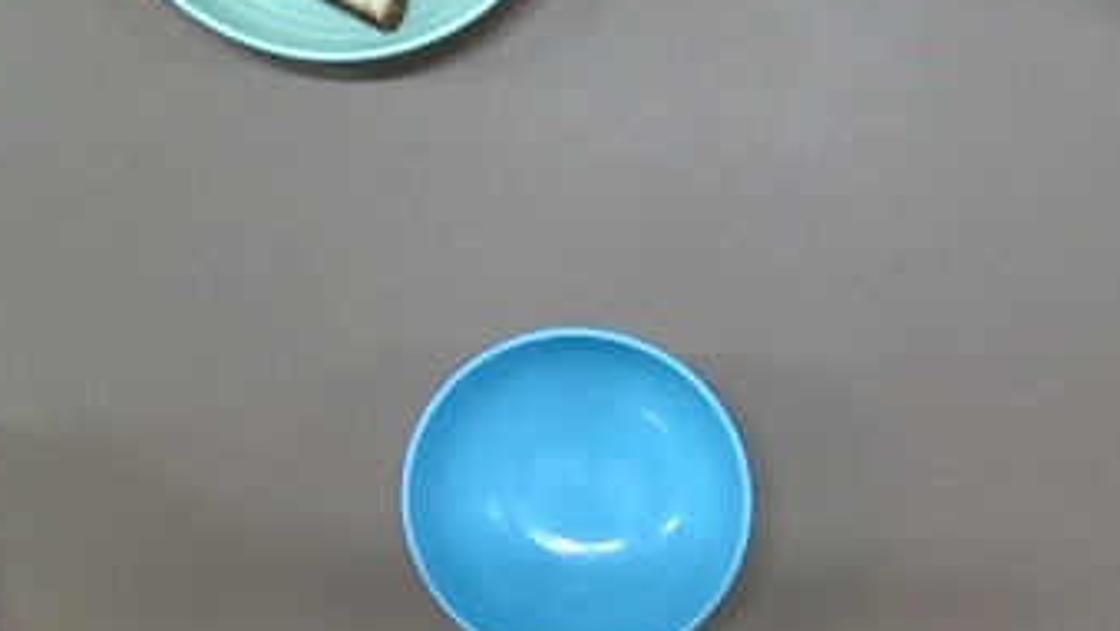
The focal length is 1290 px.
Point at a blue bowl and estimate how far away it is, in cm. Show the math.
Location: (573, 477)
Opposite edges: (401, 498), (751, 498)
Size in the image = 751 - 401 = 350 px
Actual size ≈ 13.7 cm
Distance = focal length · actual size / size in the image = 1290 · 13.7 / 350 = 50.5 cm
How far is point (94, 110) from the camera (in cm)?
51.9
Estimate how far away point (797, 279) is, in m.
0.530
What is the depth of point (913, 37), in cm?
51.4
